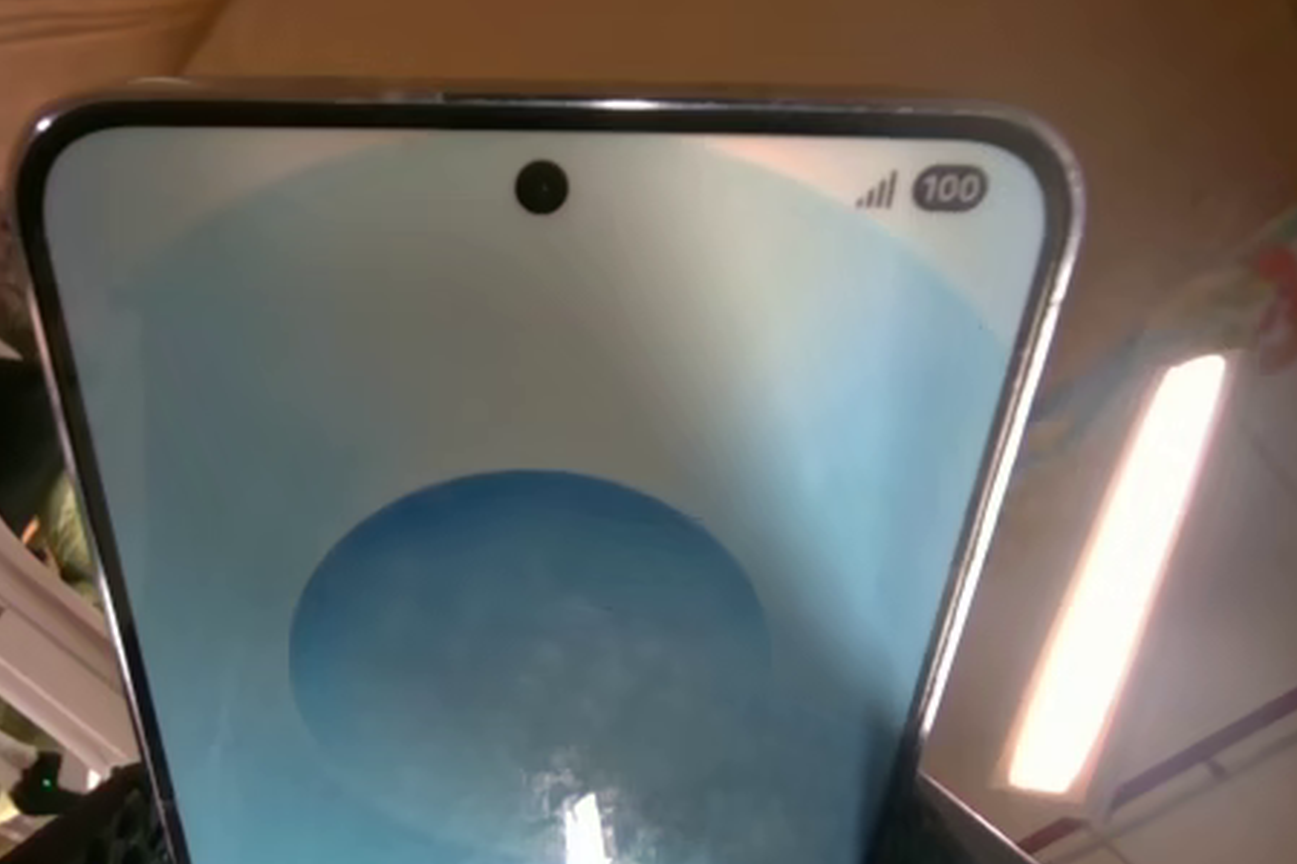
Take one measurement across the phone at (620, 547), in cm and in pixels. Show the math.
Physical size ≈ 7.3 cm
Edge pixels: (96, 547), (980, 547)
Size in pixels = 980 - 96 = 884 px
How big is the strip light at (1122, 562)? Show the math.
Physical size ≈ 95.2 cm
Edge pixels: (1038, 789), (1199, 359)
Size in pixels = √((1199 - 1038)² + (789 - 359)²) = 459 px
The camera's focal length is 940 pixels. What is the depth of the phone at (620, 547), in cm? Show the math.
Distance from the camera = focal length · physical size / size in pixels = 940 · 7.3 / 884 = 7.8 cm
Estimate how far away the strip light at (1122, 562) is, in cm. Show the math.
Distance from the camera = focal length · physical size / size in pixels = 940 · 95.2 / 459 = 195.0 cm
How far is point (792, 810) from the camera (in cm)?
8.9
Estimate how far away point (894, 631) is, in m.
0.08
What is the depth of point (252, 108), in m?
0.06
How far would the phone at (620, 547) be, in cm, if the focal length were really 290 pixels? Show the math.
Distance from the camera = focal length · physical size / size in pixels = 290 · 7.3 / 884 = 2.4 cm
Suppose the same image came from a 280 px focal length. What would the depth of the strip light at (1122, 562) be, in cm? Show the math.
Distance from the camera = focal length · physical size / size in pixels = 280 · 95.2 / 459 = 58.1 cm
